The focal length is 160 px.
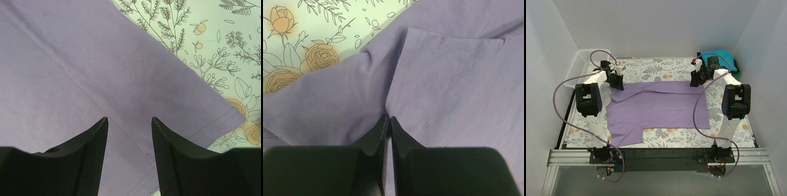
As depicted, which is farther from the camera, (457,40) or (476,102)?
(476,102)

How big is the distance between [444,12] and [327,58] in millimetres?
117

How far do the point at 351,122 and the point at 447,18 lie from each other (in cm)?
13.6

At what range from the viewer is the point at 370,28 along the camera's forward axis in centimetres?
14.2

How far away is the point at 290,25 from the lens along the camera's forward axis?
0.12m

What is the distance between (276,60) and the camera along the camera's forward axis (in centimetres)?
13.0

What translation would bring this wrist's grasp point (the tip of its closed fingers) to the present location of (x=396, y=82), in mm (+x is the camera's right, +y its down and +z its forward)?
(7, -34, 3)

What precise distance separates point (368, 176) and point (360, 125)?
114mm

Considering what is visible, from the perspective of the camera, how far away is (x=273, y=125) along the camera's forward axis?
134 millimetres

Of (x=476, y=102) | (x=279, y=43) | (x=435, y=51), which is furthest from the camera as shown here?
(x=476, y=102)

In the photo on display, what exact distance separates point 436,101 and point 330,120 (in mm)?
112

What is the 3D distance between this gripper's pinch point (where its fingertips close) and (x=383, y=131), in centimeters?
4.7

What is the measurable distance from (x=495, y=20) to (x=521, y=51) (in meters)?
0.06

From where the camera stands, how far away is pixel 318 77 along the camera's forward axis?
5.28 inches

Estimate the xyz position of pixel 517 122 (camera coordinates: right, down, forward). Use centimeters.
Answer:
(18.4, 3.2, 22.9)

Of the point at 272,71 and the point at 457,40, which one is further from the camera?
the point at 457,40

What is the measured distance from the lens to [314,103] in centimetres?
13.7

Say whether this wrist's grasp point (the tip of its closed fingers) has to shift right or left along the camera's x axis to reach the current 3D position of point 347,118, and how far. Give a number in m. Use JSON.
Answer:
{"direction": "left", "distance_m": 0.039}

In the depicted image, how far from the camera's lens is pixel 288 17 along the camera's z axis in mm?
124

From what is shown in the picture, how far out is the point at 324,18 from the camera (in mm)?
130

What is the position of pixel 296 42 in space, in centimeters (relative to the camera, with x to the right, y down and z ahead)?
(-7.7, -4.7, 13.0)

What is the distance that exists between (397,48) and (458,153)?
127 millimetres

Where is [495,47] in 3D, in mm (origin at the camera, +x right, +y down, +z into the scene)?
(116, -57, 173)

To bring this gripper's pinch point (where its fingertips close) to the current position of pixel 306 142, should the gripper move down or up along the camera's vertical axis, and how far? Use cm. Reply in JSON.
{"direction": "down", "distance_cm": 2.2}

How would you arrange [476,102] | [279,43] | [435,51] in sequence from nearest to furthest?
[279,43]
[435,51]
[476,102]

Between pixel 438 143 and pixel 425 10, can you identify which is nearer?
pixel 425 10

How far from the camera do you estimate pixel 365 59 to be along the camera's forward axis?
0.14 m
